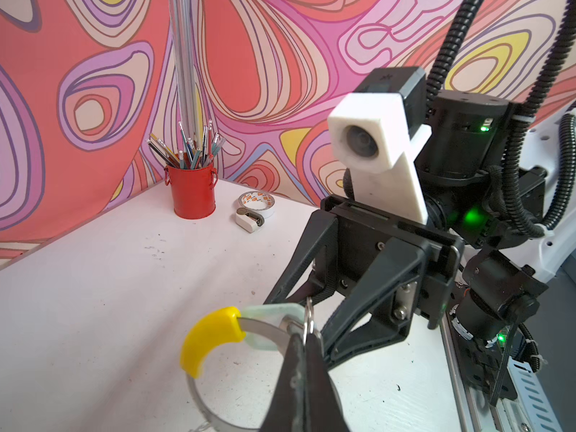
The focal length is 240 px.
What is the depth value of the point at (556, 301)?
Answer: about 0.472 metres
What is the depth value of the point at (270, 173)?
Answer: about 0.759 metres
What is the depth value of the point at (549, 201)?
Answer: about 0.217 metres
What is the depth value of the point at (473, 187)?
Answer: about 0.193 metres
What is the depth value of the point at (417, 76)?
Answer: about 0.106 metres
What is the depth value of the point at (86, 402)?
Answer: about 0.287 metres
